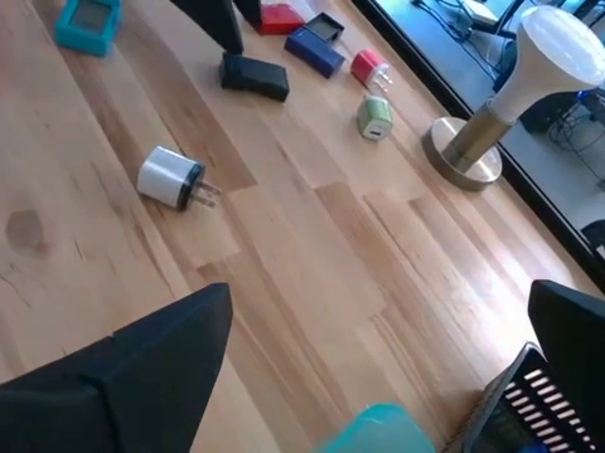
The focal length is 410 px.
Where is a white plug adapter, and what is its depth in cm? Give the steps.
Location: (172, 176)
Edge pixels: (166, 204), (187, 158)
Size in the image = sqrt((187 - 166)**2 + (204 - 158)**2) = 51 px
True size ~ 3.4 cm
Distance = focal length * true size / size in the image = 410 * 3.4 / 51 = 27.3 cm
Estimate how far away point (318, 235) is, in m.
0.330
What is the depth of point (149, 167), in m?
0.259
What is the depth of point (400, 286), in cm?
33.9
